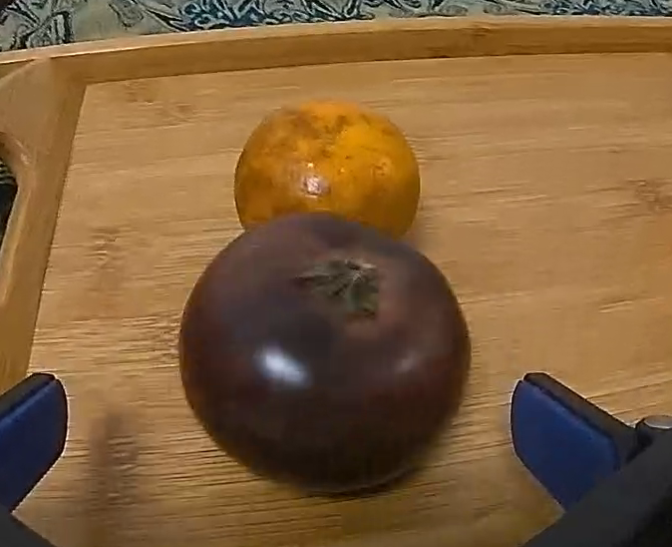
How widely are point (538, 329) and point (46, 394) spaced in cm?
14.0

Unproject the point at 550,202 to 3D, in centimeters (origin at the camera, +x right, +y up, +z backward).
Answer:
(7.6, 2.4, -25.6)

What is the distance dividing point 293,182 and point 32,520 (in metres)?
0.11

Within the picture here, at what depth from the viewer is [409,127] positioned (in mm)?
291

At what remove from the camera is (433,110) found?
0.985ft

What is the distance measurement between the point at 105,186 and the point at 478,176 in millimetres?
135

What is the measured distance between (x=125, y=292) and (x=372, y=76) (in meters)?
0.16

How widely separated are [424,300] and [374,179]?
0.06 metres

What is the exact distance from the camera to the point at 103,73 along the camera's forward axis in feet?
1.03

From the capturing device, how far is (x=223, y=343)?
0.14 m

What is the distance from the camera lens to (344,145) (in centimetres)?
19.8

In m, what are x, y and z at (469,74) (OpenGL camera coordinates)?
(0.061, 0.089, -0.325)

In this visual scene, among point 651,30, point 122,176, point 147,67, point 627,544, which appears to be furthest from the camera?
point 651,30

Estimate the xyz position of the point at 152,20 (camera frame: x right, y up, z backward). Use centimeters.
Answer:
(-10.1, 13.8, -38.3)

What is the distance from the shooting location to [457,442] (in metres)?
0.18

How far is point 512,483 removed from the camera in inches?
6.80

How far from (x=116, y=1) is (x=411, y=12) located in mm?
171

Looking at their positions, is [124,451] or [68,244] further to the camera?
[68,244]

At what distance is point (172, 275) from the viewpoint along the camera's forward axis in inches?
8.82

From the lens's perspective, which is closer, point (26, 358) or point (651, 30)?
point (26, 358)

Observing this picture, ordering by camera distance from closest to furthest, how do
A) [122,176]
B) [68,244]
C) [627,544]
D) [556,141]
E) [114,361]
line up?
[627,544] < [114,361] < [68,244] < [122,176] < [556,141]

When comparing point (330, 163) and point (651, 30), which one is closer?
point (330, 163)

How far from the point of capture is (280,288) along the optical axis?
0.14 meters
